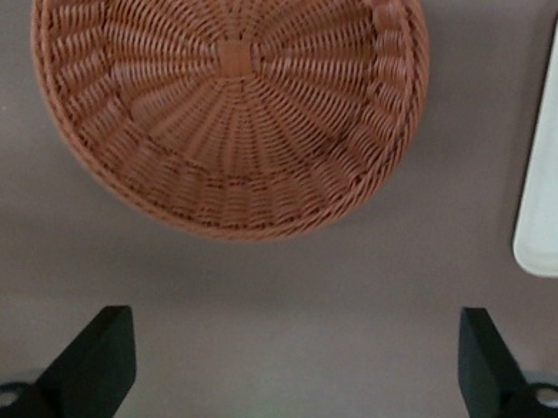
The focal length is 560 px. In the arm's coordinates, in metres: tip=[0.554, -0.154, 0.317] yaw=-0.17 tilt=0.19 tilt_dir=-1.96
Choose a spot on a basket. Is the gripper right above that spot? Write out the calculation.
Basket: at (229, 44)
Going straight down, the gripper lands at: (340, 71)
Gap right in the picture: about -0.090 m
Gap up in the picture: about 0.021 m
Picture right, in the arm's axes = (cos(yaw), sin(yaw)) = (cos(-0.17), sin(-0.17)) = (0.986, -0.169)
Picture up, in the arm's axes = (-sin(yaw), cos(yaw)) = (0.169, 0.986)
Move = gap right * picture right + gap up * picture up = -0.090 * (0.986, -0.169) + 0.021 * (0.169, 0.986) = (-0.085, 0.036) m
Goal = tip + move = (0.554, -0.154) + (-0.085, 0.036) = (0.469, -0.118) m
Length of the move = sqrt((-0.085)^2 + 0.036^2) = 0.092 m
Lined up (within 0.02 m)? 0.092 >= 0.02, so no
